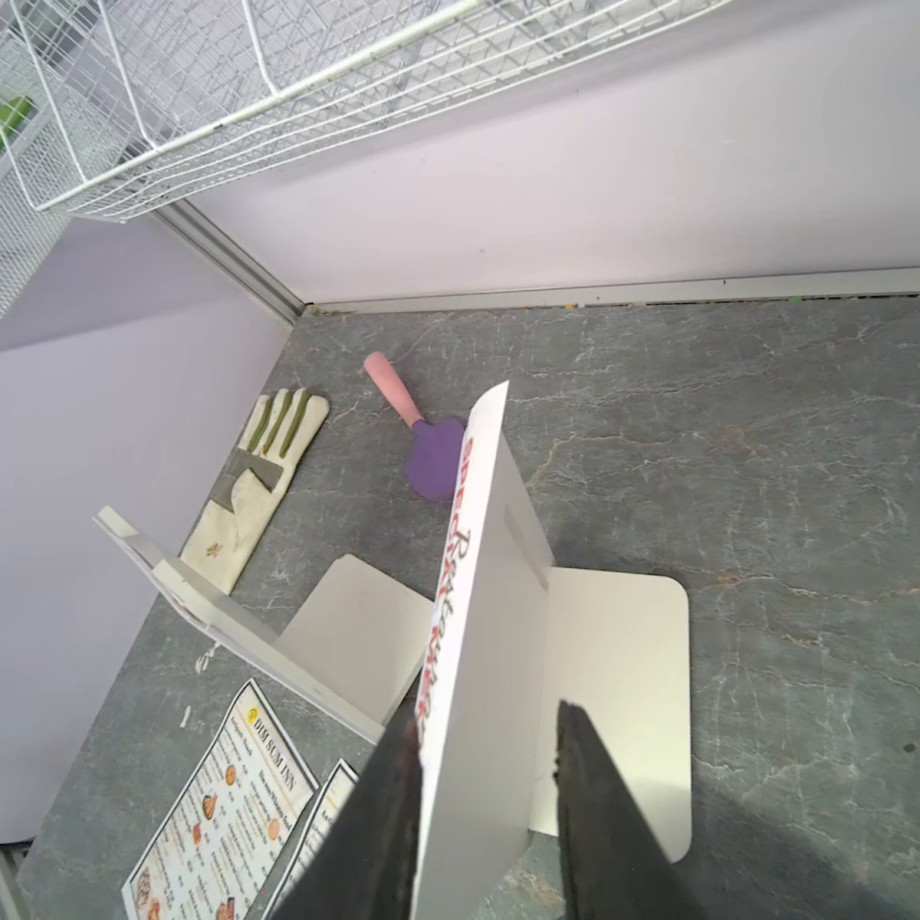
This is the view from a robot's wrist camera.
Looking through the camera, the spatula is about 49cm away.
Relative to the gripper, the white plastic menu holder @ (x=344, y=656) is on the left.
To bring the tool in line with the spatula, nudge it left.
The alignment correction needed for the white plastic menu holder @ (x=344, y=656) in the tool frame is 12cm to the left and 26cm down.
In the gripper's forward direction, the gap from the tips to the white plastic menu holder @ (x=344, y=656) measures 26cm.
